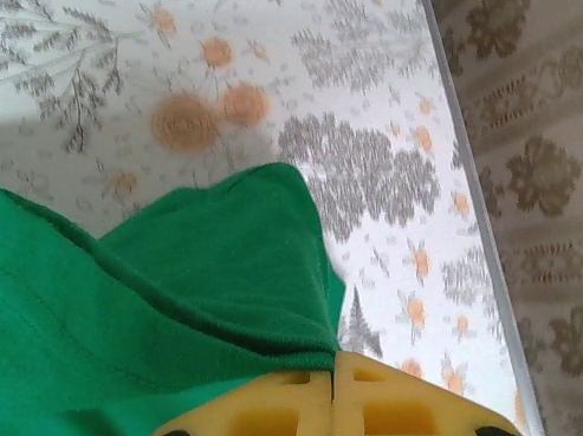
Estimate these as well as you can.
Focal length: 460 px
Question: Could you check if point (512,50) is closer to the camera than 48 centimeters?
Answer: Yes.

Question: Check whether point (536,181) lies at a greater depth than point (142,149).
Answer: Yes.

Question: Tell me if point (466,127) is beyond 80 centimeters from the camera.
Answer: No.

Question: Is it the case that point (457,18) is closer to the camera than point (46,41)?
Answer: No.

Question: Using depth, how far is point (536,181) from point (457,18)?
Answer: Approx. 17.4 centimeters.

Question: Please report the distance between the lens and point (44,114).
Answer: Approx. 26.1 centimeters.

